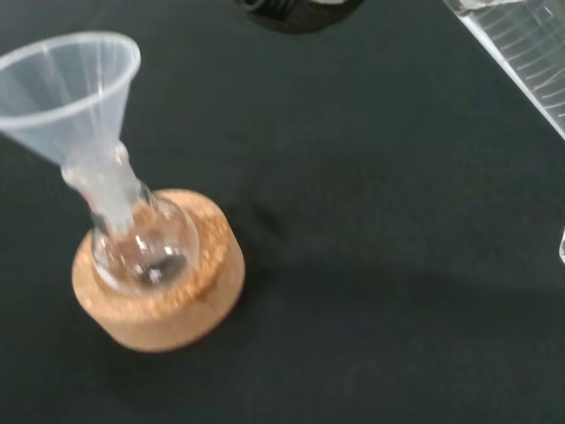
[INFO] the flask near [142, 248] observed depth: 243 millimetres
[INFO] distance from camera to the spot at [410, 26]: 390 millimetres
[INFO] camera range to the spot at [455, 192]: 287 millimetres
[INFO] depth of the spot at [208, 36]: 437 millimetres
